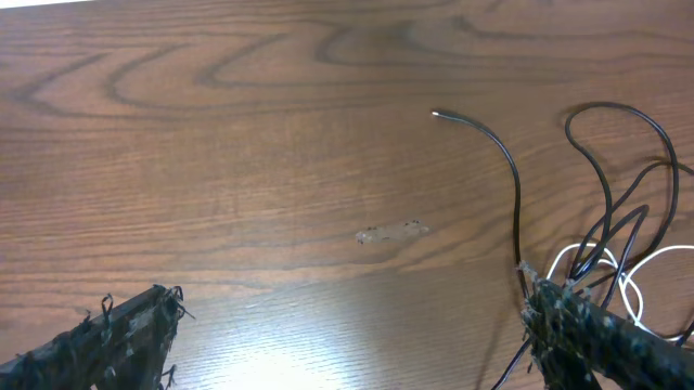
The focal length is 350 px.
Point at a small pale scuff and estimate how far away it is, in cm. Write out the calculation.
Position in the image: (401, 232)
Opposite edges: (357, 238), (428, 227)
Size in the image = sqrt((428 - 357)**2 + (238 - 227)**2) = 72 px
Real size ~ 8.1 cm
Depth = focal length * real size / size in the image = 350 * 8.1 / 72 = 39.4 cm
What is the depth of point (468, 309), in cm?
39.2
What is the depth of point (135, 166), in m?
0.389
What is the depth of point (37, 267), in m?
0.376
